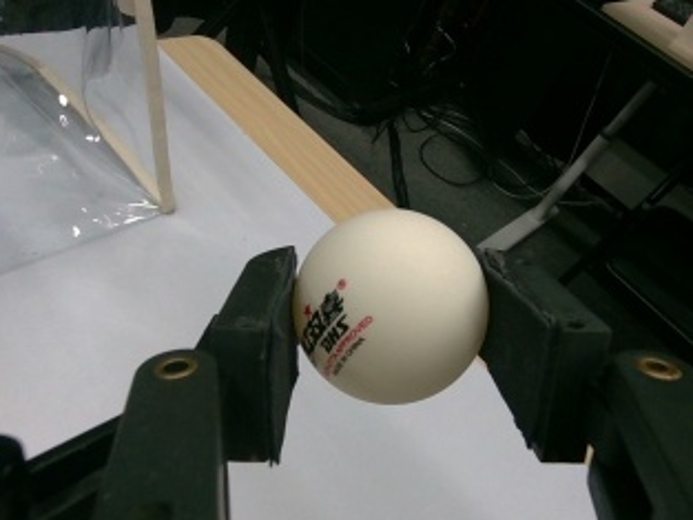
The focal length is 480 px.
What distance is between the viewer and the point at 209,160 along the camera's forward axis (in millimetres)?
444

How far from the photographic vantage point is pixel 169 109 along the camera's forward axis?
471mm

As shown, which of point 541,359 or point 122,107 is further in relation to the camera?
point 122,107

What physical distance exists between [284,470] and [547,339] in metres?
0.258

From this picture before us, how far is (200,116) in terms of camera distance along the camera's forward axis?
48.0cm

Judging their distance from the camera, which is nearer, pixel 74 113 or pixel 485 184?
pixel 74 113

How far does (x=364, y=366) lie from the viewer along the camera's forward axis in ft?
0.281

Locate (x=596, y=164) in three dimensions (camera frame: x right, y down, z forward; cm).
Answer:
(76.7, -29.2, 146.1)

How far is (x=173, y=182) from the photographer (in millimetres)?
411

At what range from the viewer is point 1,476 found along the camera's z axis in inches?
2.05

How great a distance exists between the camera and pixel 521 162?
183.0 cm

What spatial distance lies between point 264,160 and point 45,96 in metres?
0.199

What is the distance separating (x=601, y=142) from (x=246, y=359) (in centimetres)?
156.7

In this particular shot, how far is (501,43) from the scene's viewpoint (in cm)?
162.8

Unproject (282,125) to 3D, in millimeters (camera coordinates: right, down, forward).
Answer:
(-72, -151, 538)

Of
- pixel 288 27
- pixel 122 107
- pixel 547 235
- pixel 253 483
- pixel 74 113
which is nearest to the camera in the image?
pixel 253 483

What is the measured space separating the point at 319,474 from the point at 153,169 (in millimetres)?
245

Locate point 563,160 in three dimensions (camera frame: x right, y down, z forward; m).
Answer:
(0.796, -0.365, 1.752)

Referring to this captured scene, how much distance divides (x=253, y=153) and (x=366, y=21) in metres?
1.204

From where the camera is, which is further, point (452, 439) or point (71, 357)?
point (452, 439)

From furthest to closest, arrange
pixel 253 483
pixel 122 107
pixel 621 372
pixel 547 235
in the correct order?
pixel 547 235 > pixel 122 107 > pixel 253 483 > pixel 621 372

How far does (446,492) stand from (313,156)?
1.149 ft

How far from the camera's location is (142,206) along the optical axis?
384mm
